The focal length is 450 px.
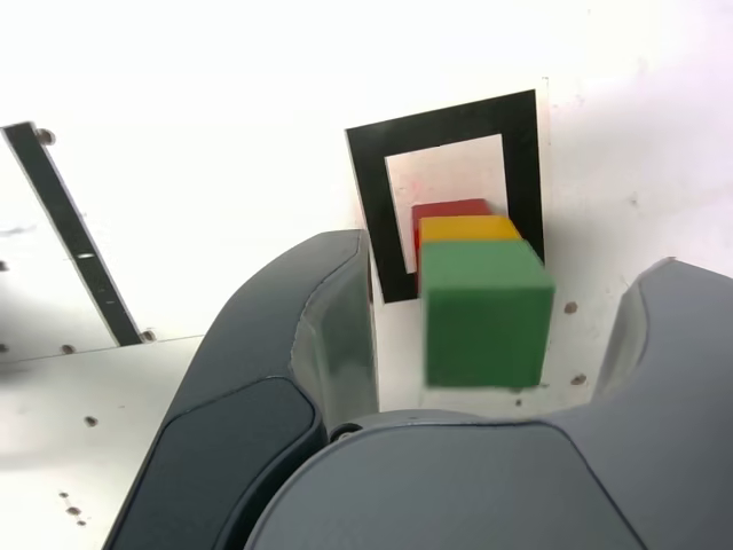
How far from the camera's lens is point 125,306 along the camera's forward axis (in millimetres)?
294

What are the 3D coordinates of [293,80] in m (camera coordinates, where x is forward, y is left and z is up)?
(0.227, 0.035, 0.099)

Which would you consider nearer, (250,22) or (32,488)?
(250,22)

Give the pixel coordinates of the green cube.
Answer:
[483, 314]

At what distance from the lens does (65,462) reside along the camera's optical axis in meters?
0.37

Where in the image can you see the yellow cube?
[467, 229]

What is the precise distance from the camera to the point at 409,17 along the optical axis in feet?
0.69

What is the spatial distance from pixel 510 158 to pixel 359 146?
8.0cm

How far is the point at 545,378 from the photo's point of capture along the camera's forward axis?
29.4 centimetres

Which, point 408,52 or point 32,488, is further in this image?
point 32,488

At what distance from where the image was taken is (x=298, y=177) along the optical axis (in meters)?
0.25

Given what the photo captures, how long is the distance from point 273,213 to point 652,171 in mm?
206

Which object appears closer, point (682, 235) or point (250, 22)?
point (250, 22)

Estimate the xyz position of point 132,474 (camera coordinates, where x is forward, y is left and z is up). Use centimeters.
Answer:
(36.6, 19.1, -16.5)

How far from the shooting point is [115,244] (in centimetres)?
27.5

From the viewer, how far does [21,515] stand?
15.84 inches

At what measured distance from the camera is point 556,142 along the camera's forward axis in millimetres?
230

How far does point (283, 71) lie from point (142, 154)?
0.09 metres

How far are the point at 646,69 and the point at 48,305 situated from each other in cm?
37.8
